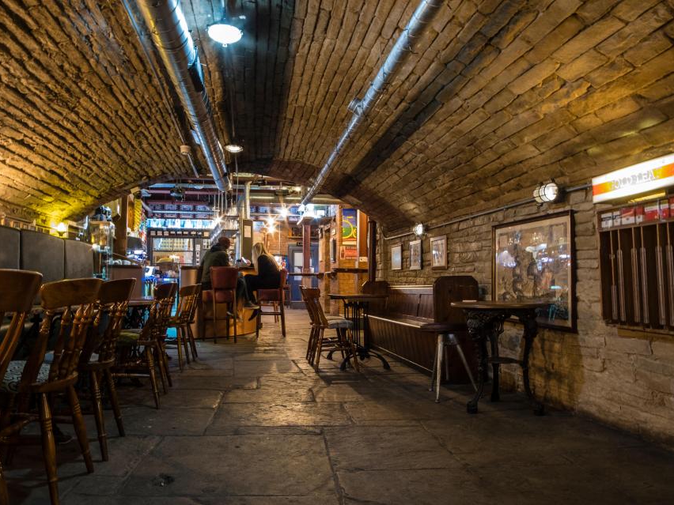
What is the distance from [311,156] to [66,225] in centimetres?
436

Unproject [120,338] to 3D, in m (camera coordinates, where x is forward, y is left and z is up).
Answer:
(3.89, 1.85, -0.74)

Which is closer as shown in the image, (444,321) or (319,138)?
(444,321)

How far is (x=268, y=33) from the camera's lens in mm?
4162

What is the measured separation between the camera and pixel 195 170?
817 centimetres

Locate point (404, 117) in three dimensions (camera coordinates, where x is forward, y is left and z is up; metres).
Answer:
(5.12, -0.75, 1.50)

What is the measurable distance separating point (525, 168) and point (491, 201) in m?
0.87

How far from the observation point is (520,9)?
304 centimetres

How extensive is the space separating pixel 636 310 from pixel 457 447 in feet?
5.32

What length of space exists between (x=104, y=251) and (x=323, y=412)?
666cm

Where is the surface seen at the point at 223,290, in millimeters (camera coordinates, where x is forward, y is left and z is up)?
(7229, 1798, -600)

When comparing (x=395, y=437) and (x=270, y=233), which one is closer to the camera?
(x=395, y=437)

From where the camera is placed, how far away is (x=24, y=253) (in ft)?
17.3

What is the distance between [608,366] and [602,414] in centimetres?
37

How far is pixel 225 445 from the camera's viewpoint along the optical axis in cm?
283

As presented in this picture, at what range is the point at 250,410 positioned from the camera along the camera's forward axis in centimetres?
364

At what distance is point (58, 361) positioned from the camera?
2140 millimetres

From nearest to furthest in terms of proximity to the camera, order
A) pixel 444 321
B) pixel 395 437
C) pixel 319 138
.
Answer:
pixel 395 437 < pixel 444 321 < pixel 319 138

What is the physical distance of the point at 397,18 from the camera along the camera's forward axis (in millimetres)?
3676

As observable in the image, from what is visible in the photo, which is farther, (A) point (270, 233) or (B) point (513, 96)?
(A) point (270, 233)

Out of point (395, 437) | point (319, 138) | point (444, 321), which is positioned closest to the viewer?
point (395, 437)

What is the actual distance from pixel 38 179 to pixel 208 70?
2994 millimetres

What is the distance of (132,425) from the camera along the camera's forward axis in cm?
320
